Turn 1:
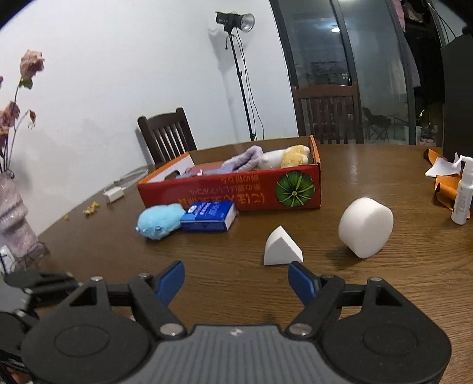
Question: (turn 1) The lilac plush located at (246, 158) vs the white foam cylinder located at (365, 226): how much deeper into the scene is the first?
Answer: approx. 0.285 meters

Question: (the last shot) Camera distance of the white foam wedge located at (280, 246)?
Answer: approx. 0.221 meters

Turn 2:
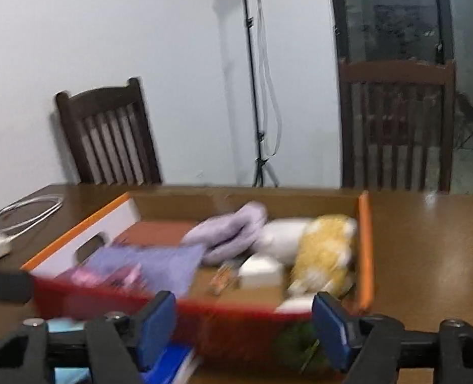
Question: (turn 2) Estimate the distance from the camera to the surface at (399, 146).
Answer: approx. 1.225 meters

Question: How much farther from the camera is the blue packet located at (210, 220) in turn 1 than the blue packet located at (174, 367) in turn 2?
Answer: 0.051 meters

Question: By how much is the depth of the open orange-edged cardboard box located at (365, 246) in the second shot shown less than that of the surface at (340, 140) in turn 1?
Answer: 0.872 meters

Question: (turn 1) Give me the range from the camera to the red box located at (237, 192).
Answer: approx. 0.335 meters

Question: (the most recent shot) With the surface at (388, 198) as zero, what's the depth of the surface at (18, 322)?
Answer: approx. -0.220 meters

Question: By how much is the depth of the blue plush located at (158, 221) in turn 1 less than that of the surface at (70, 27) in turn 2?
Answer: 0.627 meters

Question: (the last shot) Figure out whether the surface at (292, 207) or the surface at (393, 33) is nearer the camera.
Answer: the surface at (292, 207)

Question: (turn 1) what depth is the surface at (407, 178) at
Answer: approx. 0.339 meters

